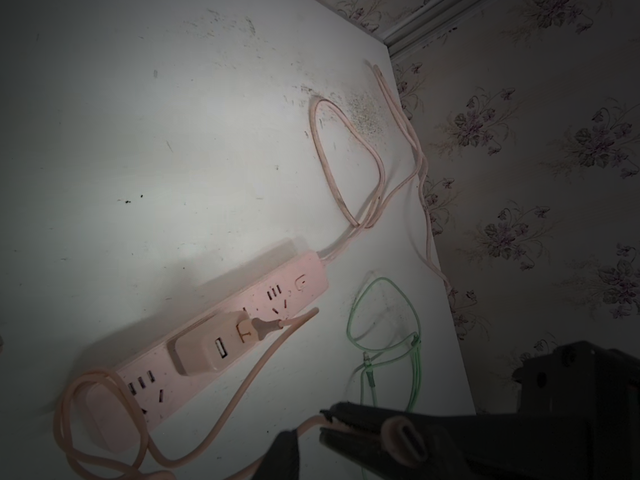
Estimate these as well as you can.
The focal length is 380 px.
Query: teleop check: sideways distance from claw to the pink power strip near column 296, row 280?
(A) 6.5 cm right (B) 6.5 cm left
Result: B
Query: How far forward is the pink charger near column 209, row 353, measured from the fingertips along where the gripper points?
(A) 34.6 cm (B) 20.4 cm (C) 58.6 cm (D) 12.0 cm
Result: D
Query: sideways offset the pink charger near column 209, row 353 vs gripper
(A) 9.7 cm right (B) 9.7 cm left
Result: B
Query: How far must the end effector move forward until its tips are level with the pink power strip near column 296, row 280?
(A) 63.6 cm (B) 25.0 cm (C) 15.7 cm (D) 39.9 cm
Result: B
